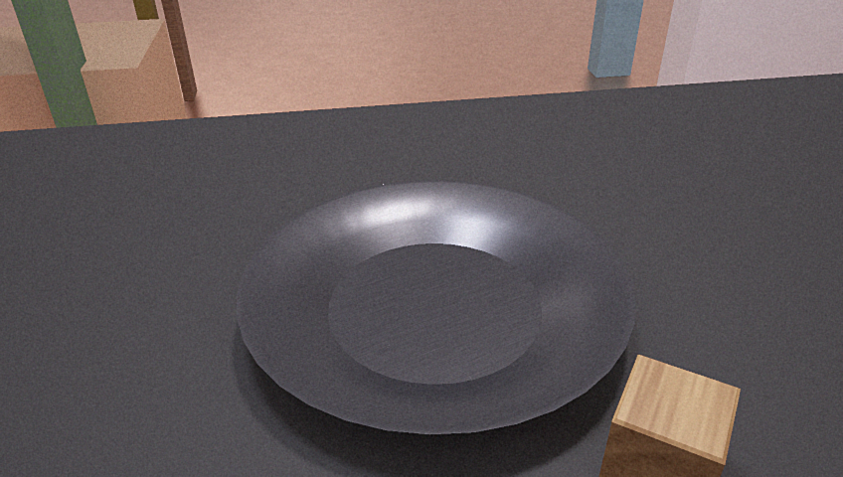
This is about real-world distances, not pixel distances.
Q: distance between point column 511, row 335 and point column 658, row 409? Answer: 8 cm
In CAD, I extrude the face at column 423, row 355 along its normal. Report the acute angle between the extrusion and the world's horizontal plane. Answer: 90 degrees
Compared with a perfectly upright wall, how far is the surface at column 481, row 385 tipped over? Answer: 64 degrees
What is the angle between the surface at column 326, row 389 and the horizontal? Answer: 25 degrees
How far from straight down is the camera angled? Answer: 55 degrees
